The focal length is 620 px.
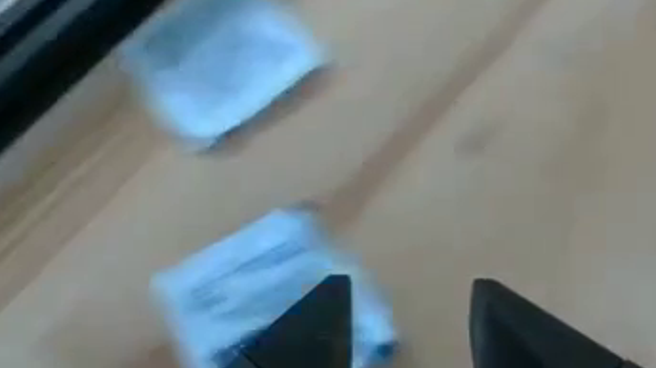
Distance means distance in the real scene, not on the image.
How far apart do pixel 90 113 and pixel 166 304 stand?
0.216ft

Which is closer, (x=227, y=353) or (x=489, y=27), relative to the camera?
(x=227, y=353)

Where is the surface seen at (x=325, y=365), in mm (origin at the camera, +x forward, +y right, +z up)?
(72, 0, -21)

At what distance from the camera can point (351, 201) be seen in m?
0.174

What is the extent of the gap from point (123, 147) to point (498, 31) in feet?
0.391

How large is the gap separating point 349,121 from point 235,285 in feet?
0.189

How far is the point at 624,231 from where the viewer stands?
162 mm

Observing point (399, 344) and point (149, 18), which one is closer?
point (399, 344)

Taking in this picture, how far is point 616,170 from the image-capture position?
0.554 feet

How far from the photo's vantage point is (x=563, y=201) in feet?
0.549

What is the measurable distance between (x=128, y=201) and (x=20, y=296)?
0.128ft

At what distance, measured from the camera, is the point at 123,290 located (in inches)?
6.76

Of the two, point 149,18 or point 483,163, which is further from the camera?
point 149,18

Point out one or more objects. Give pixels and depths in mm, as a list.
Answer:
- square white-grey sachet (252, 286): 168 mm

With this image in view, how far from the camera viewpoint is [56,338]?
169 mm

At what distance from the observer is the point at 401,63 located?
0.188 meters

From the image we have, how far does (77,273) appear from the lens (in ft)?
0.574

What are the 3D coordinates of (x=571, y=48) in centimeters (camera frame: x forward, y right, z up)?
(18.4, 7.4, 4.1)
